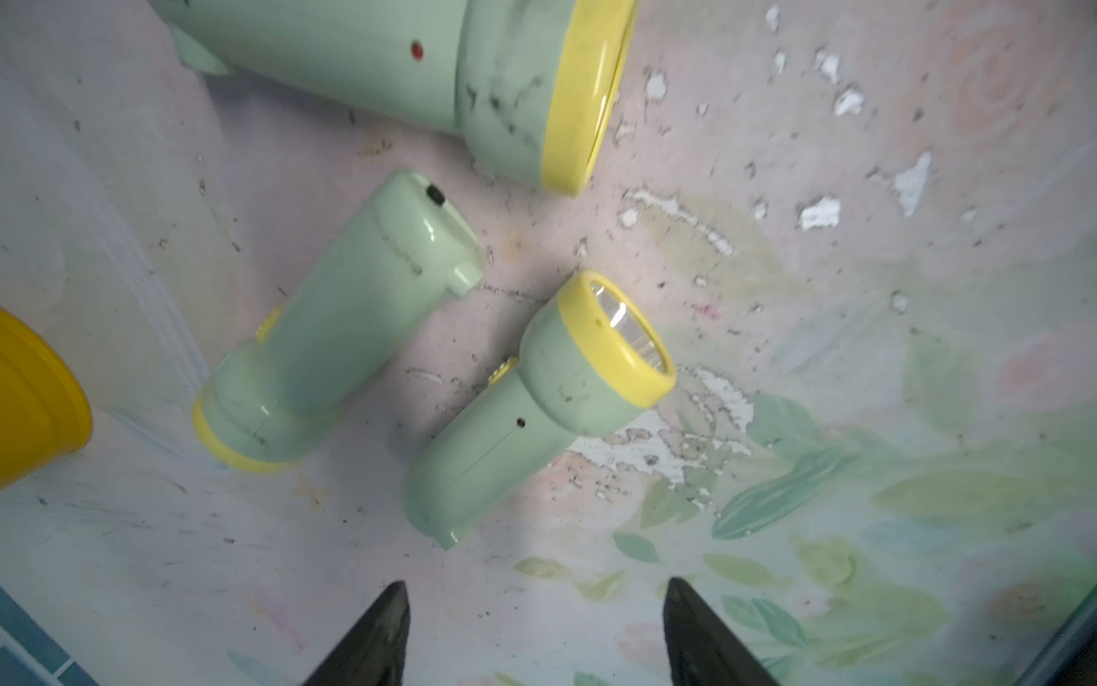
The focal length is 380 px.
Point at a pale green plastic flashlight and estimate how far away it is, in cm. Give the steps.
Position in the image: (401, 260)
Opposite edges: (295, 291), (375, 370)
Size in pixels = sqrt((375 - 295)^2 + (370 - 291)^2) = 112 px
True size: about 3.6 cm
Distance = focal length * true size / size in pixels = 380 * 3.6 / 112 = 12.2 cm
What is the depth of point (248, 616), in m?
0.286
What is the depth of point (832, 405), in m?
0.150
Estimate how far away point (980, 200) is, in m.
0.115
